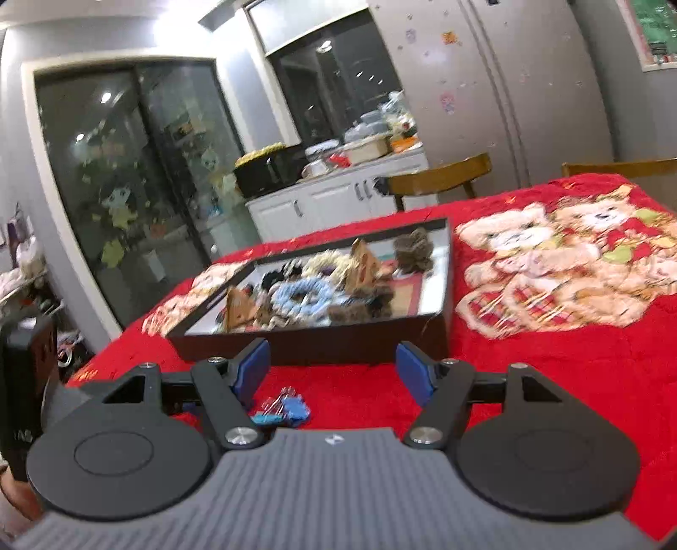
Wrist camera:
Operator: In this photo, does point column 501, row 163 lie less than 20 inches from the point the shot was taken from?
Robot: No
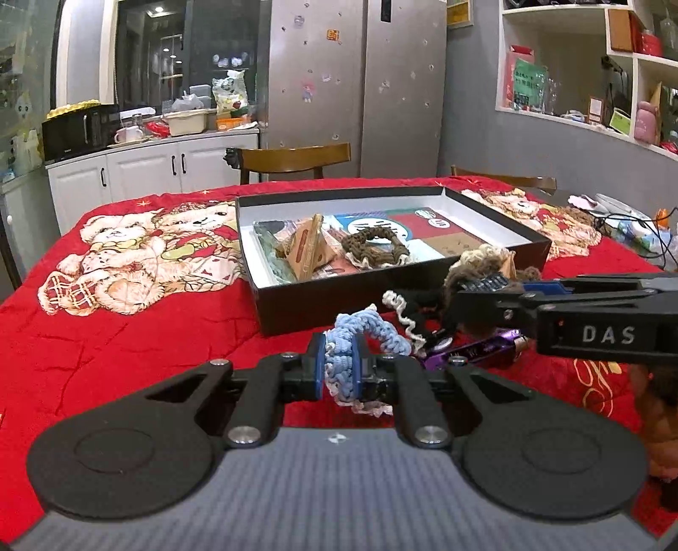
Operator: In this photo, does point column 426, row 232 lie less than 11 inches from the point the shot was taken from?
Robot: No
